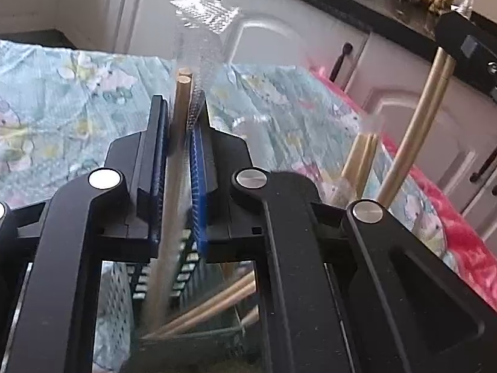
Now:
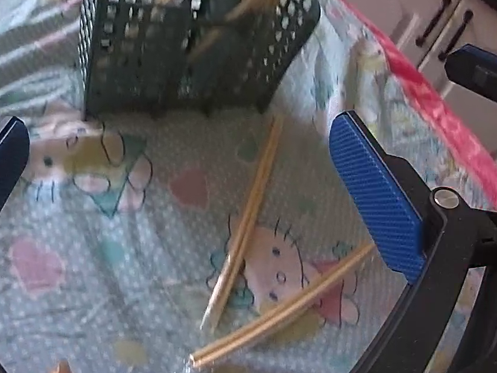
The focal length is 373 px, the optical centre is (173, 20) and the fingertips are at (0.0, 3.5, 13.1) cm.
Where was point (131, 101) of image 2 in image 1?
[171, 365]
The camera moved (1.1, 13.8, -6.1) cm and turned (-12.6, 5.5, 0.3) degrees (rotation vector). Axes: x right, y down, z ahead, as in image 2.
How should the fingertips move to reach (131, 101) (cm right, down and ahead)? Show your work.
In image 1: (171, 365)
Lens distortion: too large to triangulate
Depth ≈ 28.5 cm
Right of the camera = (x − centre x) × depth ÷ focal length = (131 − 173) × 28.5 ÷ 373 = -3.2 cm
Down from the camera = (y − centre y) × depth ÷ focal length = (101 − 20) × 28.5 ÷ 373 = 6.2 cm
Offset = (right, down, depth) − fingertips = (-3.2, 6.2, 28.5) − (0.0, 3.5, 13.1) = (-3.2, 2.7, 15.4) cm
Between the fingers? no
